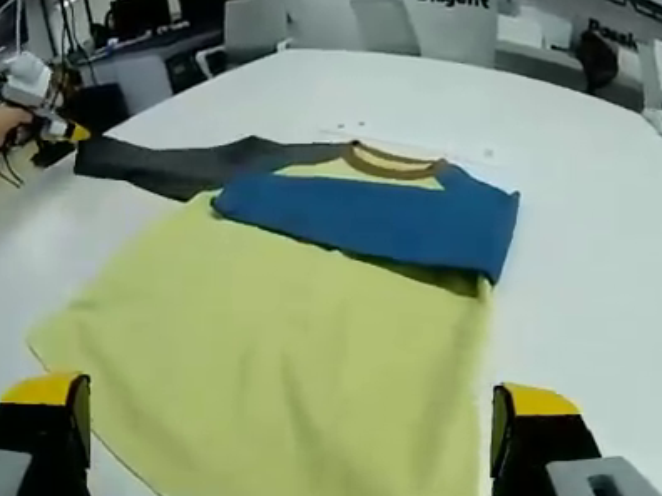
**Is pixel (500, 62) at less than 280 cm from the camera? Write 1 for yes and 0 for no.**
1

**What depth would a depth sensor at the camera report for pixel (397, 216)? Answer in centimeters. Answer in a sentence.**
The depth at pixel (397, 216) is 34.3 cm.

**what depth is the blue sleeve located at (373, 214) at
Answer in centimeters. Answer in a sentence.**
From the viewpoint of this photo, the blue sleeve located at (373, 214) is 34.7 cm away.

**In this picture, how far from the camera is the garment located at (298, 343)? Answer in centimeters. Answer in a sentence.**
Looking through the camera, the garment located at (298, 343) is about 24.5 cm away.

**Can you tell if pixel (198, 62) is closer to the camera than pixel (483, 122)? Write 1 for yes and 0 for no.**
0

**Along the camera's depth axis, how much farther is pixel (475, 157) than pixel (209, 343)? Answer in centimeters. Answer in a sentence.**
The difference in camera distance, pixel (475, 157) minus pixel (209, 343), is 20.3 cm.

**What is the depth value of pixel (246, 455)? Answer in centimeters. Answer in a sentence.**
Pixel (246, 455) lies at roughly 18.2 cm from the camera.

